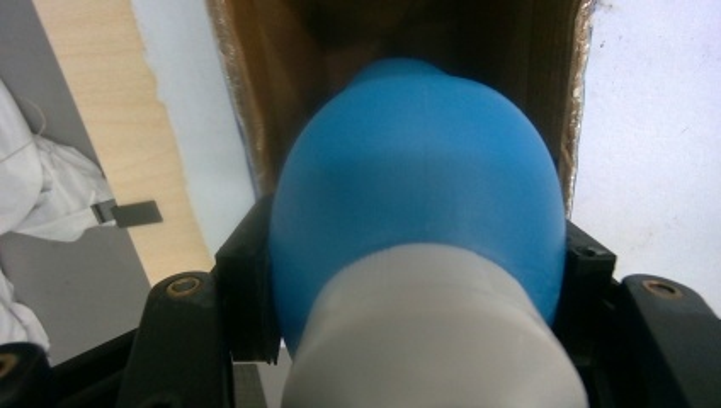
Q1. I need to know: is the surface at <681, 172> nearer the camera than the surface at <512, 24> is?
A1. Nope

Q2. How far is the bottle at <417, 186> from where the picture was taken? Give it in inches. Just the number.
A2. 2.7

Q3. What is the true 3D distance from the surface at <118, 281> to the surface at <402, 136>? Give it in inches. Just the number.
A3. 53.4

